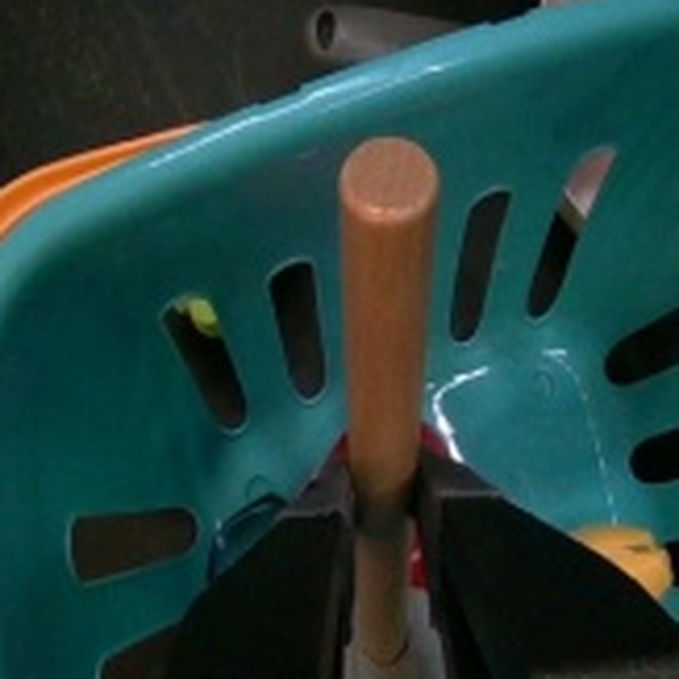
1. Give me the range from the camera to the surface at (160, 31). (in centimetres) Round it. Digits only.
29
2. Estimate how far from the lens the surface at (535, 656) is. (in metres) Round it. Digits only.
0.07
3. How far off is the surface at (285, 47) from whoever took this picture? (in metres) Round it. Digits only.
0.29
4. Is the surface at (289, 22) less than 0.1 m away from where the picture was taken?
Nope.
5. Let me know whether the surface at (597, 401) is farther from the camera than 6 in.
Yep.
